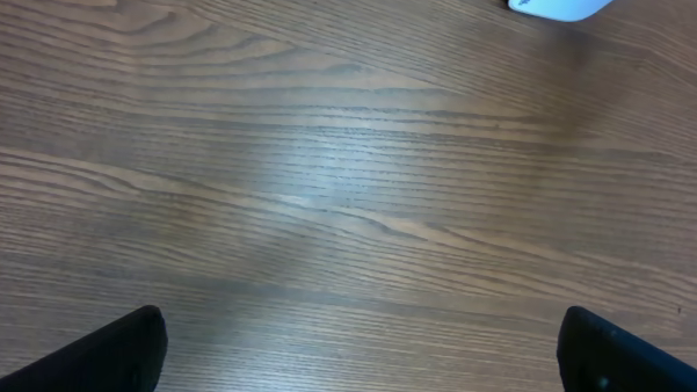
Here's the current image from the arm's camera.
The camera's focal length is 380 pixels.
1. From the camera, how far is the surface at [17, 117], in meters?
0.260 meters
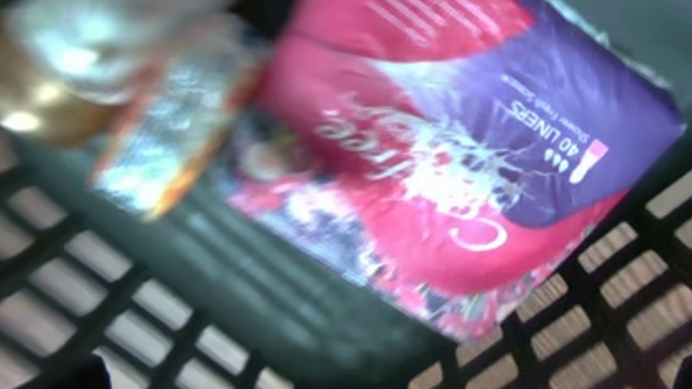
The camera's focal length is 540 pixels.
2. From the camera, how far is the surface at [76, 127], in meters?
0.197 meters
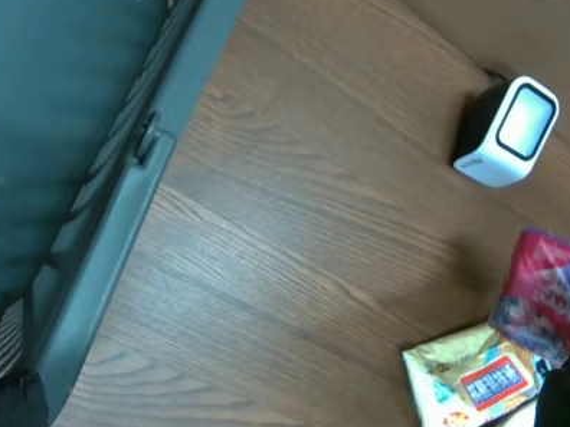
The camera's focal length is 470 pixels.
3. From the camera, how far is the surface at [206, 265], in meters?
0.480 meters
